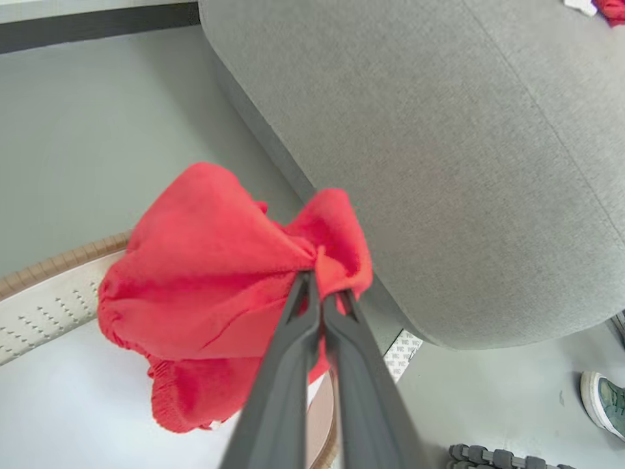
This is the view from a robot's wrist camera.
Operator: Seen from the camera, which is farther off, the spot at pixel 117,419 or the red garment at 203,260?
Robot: The spot at pixel 117,419
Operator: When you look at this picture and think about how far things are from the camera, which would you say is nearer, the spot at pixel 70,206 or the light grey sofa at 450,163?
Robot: The light grey sofa at 450,163
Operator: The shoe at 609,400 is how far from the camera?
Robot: Roughly 62.9 cm
